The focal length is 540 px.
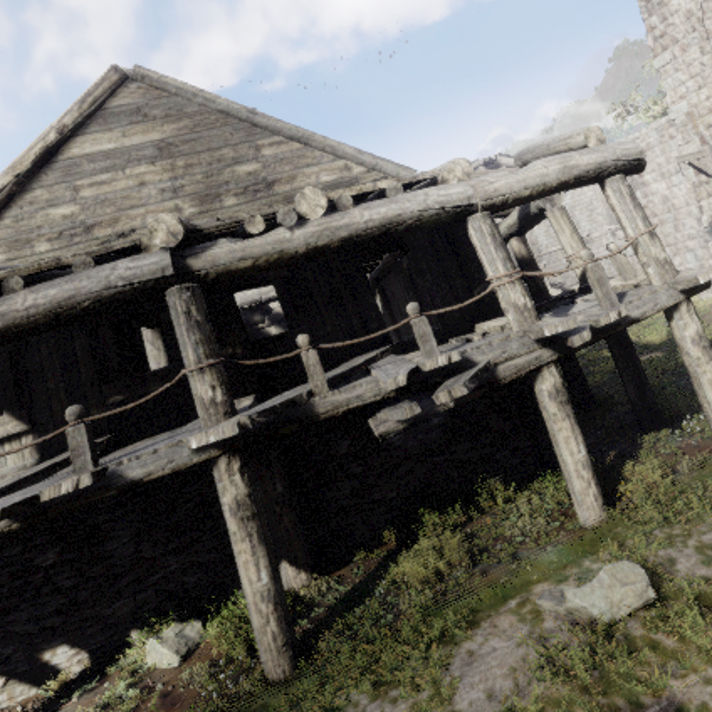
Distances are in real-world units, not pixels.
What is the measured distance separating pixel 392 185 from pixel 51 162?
5827 mm

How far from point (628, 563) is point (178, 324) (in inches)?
222

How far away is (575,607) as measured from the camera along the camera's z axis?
205 inches

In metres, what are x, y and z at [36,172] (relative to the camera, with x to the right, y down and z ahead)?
(-5.15, -3.07, 9.27)

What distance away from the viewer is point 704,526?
19.1ft

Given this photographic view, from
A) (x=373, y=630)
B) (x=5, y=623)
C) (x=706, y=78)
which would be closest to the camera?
(x=373, y=630)

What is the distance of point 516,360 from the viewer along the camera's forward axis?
281 inches

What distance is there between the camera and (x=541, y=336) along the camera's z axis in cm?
668

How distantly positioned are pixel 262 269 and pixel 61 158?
465 cm

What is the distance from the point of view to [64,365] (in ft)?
29.5

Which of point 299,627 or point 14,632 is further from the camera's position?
point 14,632

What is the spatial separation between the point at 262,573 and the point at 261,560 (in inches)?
5.7

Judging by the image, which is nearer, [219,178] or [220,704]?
[220,704]

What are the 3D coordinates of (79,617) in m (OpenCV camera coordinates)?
(-3.81, 3.61, 8.68)

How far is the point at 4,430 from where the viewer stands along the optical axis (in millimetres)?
8725

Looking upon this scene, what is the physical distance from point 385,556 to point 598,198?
78.1 ft

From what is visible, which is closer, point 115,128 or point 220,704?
point 220,704

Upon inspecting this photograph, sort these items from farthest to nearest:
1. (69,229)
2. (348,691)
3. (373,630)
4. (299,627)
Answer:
1. (69,229)
2. (299,627)
3. (373,630)
4. (348,691)

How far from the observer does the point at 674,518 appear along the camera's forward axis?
602cm

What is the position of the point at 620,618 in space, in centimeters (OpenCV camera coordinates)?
(247, 241, 498)

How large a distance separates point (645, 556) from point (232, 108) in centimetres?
918

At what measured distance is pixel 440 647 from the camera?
5.47m

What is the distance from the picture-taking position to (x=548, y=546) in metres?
6.93
